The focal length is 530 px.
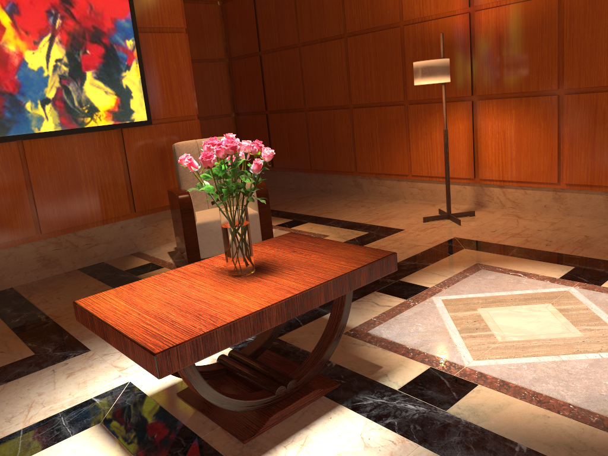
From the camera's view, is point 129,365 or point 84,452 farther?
point 129,365

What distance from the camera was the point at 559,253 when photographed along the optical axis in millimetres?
3690

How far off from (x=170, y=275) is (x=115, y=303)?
0.32 m

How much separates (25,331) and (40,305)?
1.50 ft

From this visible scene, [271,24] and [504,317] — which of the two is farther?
[271,24]

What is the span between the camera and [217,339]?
1728 mm

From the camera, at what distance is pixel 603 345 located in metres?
2.41

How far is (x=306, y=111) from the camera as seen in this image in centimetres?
678

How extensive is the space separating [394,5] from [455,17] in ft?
2.45

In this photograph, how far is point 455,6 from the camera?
16.2ft

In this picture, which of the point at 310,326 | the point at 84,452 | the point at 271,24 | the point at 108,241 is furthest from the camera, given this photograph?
the point at 271,24

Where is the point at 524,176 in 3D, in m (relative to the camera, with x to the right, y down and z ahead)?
(2.01, -0.28, 4.79)

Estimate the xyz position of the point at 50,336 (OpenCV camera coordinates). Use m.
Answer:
(-1.50, 0.77, 3.12)

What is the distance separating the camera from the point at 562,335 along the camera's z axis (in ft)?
8.33

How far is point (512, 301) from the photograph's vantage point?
2972mm

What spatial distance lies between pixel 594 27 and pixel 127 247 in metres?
4.30

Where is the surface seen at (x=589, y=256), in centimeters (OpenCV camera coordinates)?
(194, 33, 357)

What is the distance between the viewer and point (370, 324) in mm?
2866

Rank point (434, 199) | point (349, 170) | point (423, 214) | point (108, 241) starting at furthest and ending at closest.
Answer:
point (349, 170) > point (434, 199) > point (423, 214) > point (108, 241)

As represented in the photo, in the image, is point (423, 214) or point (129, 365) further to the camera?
point (423, 214)

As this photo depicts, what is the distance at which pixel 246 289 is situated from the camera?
6.74 ft

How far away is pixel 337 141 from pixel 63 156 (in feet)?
10.6

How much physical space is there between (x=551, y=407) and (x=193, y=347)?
54.2 inches
